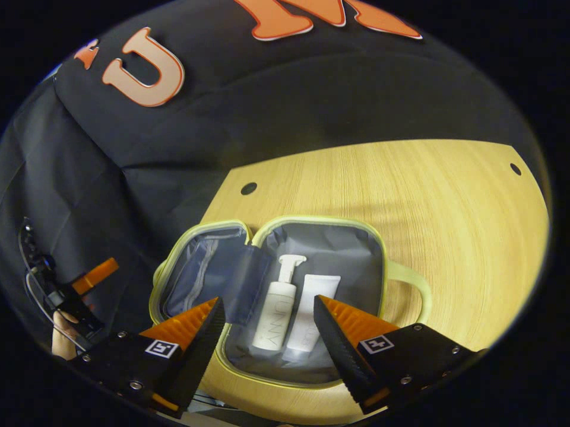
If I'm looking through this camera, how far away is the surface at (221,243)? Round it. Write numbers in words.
Forty-one centimetres.
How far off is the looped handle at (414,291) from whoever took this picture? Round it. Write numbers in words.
Twenty-four centimetres.
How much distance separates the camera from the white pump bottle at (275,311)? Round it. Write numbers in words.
Twenty-seven centimetres.
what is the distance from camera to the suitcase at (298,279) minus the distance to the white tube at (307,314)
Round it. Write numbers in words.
Six centimetres.
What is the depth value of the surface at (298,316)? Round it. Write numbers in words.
Twenty-five centimetres.
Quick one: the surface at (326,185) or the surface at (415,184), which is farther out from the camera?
The surface at (326,185).
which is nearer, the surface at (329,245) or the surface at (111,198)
The surface at (329,245).
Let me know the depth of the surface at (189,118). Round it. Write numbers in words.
Forty centimetres.
